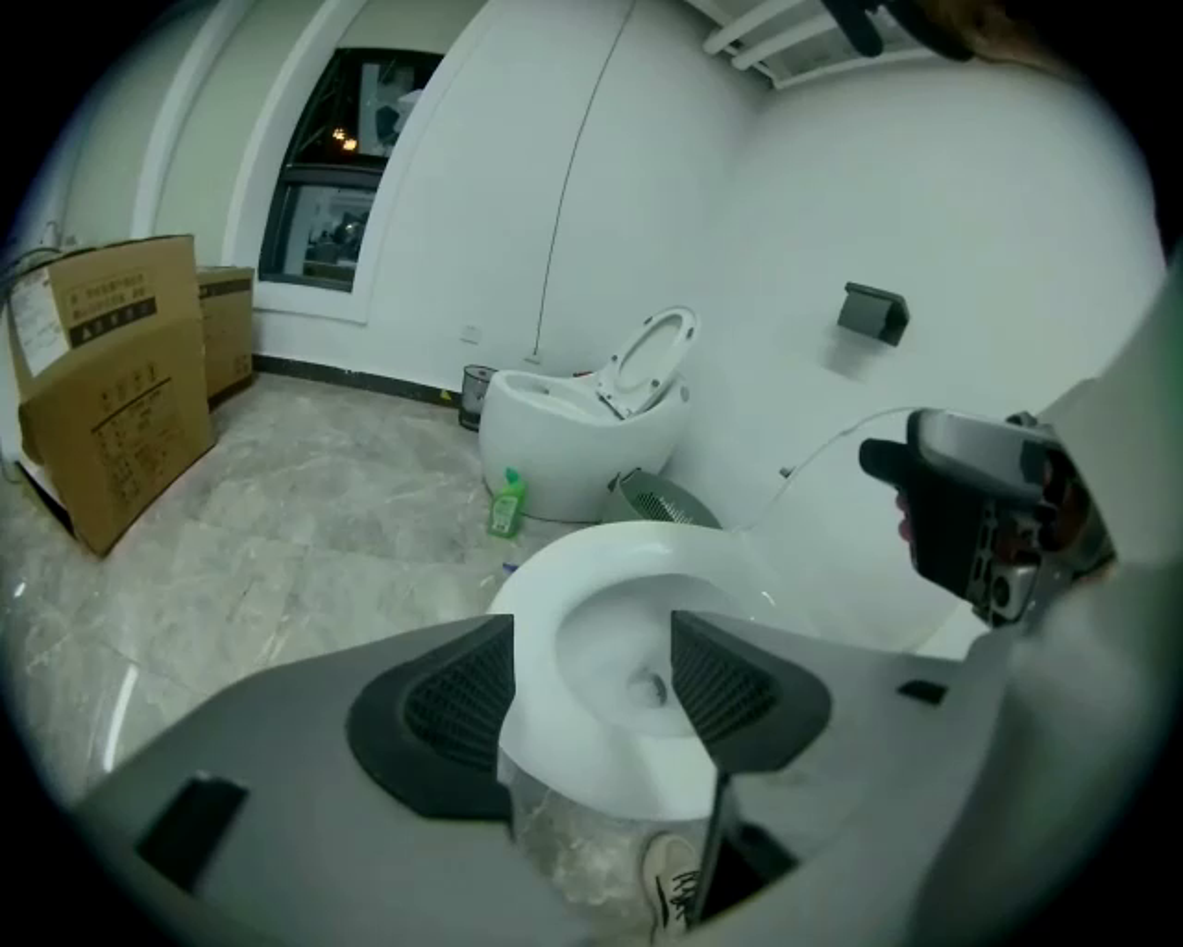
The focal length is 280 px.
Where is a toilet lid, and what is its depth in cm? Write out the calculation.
Location: (634, 380)
Edge pixels: (609, 404), (694, 314)
Span in the image = sqrt((694 - 609)^2 + (404 - 314)^2) = 124 px
Actual span: about 40.8 cm
Depth = focal length * actual span / span in the image = 280 * 40.8 / 124 = 92.1 cm
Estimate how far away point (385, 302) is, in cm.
99.1
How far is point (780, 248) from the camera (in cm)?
78.5
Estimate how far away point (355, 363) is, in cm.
108.4
